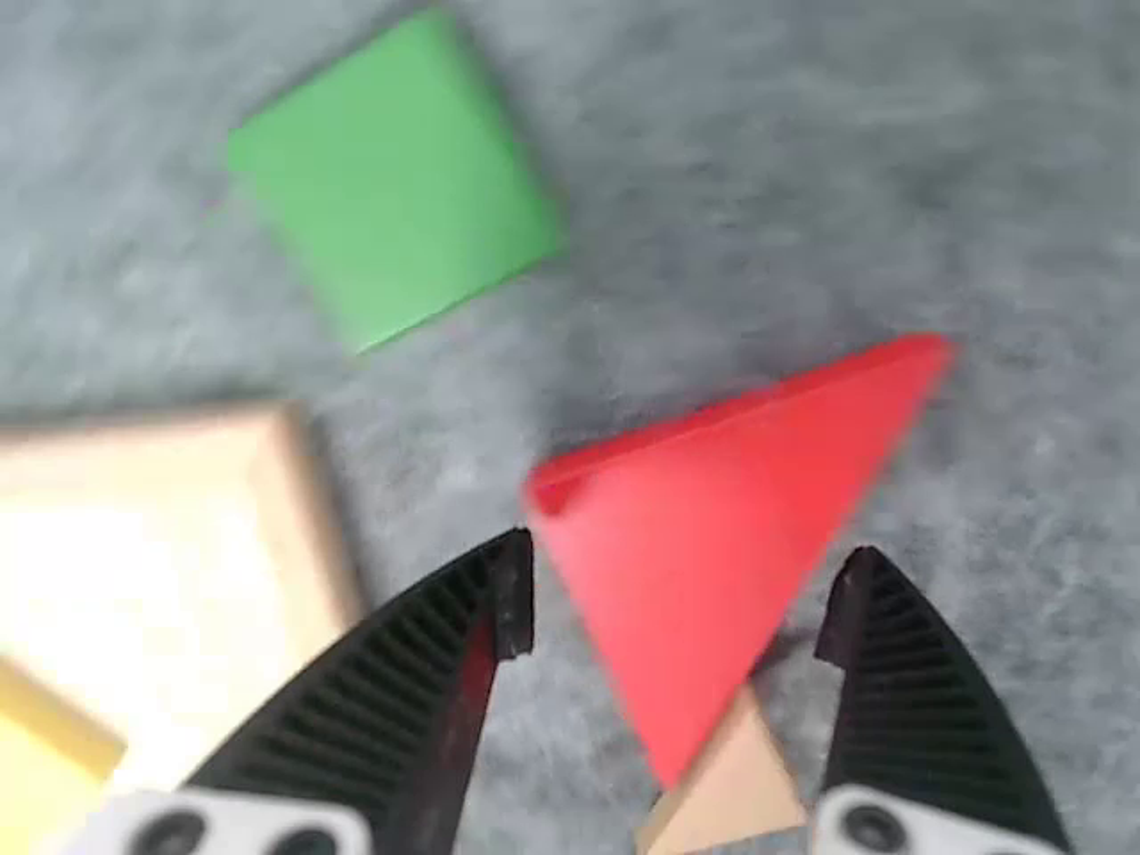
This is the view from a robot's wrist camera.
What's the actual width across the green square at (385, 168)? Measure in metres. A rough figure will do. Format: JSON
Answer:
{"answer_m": 0.04}
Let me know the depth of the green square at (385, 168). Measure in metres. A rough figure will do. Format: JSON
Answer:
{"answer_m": 0.11}
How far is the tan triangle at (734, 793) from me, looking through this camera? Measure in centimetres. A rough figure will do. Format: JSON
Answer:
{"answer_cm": 15}
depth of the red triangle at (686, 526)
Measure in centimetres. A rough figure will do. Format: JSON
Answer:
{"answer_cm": 13}
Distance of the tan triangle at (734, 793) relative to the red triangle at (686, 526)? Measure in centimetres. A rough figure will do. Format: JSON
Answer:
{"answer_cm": 6}
